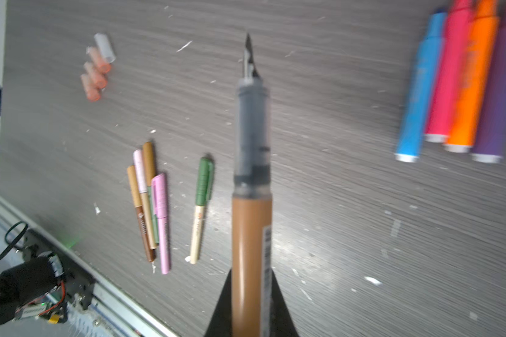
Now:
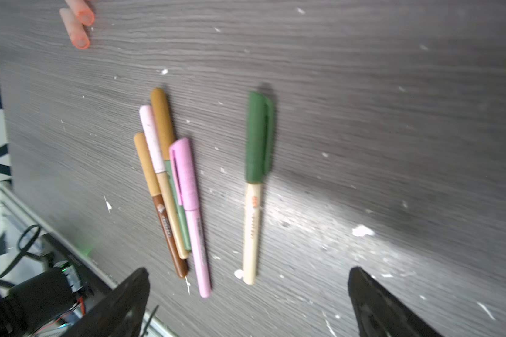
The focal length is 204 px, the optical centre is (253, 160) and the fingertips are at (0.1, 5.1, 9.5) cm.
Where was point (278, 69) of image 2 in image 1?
[217, 147]
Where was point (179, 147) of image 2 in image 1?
[158, 179]
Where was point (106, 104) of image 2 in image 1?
[107, 140]
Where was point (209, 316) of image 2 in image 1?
[166, 288]
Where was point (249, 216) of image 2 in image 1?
[195, 223]
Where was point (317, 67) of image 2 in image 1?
[235, 151]
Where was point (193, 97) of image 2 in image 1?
[169, 150]
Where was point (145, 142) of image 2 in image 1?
[135, 172]
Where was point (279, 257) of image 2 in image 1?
[211, 248]
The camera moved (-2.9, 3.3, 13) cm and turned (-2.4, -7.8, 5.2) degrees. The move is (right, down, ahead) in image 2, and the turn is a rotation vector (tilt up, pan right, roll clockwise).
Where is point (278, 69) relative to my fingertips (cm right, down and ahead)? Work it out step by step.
Same point in image 1: (217, 147)
Lens distortion: small
With the camera's turn undone = (217, 147) rotated by (2.4, 7.8, -5.2) degrees = (244, 141)
Shift in y = 141 - 69 = 72 px
Pixels from centre = 141 - 160 = -19 px
Depth = (focal length * move down - pixels from centre * move ahead) / shift = (204 * 3.3 - (-19) * 13) / 72 = (673.2 - (-247)) / 72 = 920.2 / 72 = 12.8 cm
Right of the camera ~ 1.6 cm
Down from the camera ~ -5.4 cm
From the fingertips = (right, down, depth) - fingertips = (1.6, -5.4, 12.8) - (0.1, 5.1, 9.5) = (1.5, -10.5, 3.3) cm
Between the fingers? no
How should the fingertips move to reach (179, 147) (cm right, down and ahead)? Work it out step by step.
Same point in image 1: (158, 179)
Lens distortion: small, but non-square pixels can throw off triangulation
Depth ~ 17.0 cm
Right of the camera = (x - centre x) * depth / focal length = (179 - 253) * 17.0 / 204 = -6.2 cm
Down from the camera = (y - centre y) * depth / focal length = (147 - 160) * 17.0 / 204 = -1.1 cm
From the fingertips = (right, down, depth) - fingertips = (-6.2, -1.1, 17.0) - (0.1, 5.1, 9.5) = (-6.3, -6.2, 7.5) cm
Between the fingers? no
